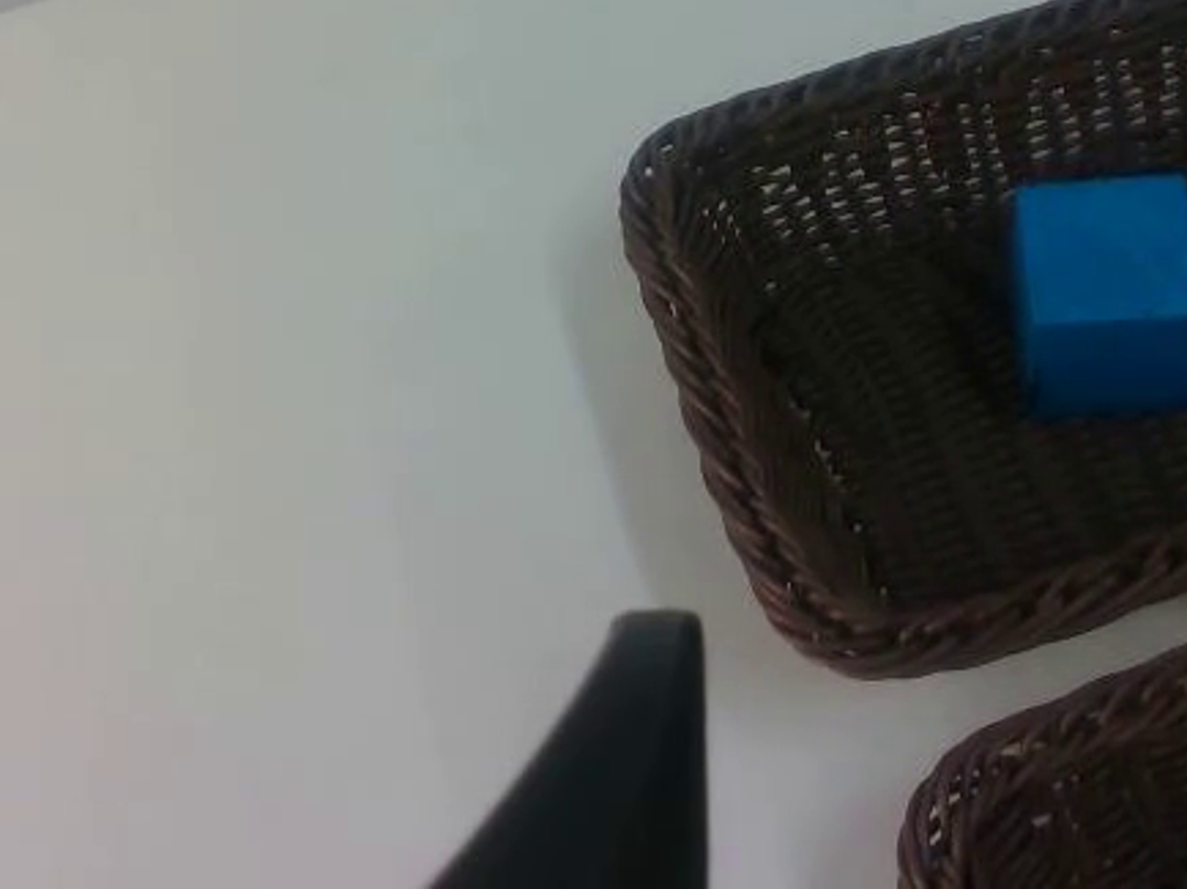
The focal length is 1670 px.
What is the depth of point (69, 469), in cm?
53.5
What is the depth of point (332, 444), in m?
0.53
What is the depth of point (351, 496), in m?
0.52
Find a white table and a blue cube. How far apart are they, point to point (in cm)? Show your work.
White table: at (225, 400), depth ≈ 54.7 cm
Blue cube: at (1111, 294), depth ≈ 46.3 cm
Offset in the image plane ≈ 27.2 cm
Depth offset = 54.7 − 46.3 = 8.4 cm
Distance = √(offset in the image plane² + depth offset²) = √(27.2² + 8.4²) = 28.5 cm
